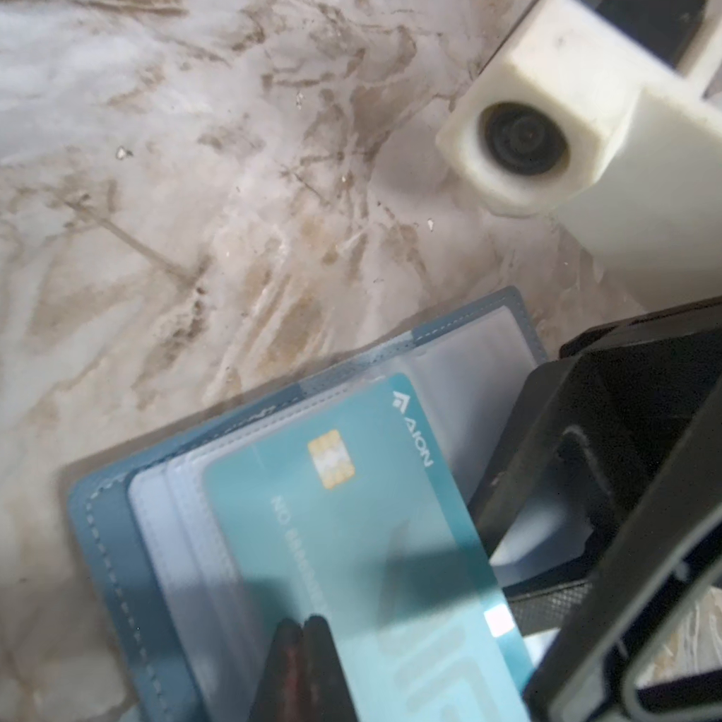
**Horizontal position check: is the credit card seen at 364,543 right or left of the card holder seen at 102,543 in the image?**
Right.

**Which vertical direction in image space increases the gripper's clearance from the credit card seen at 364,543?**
Down.

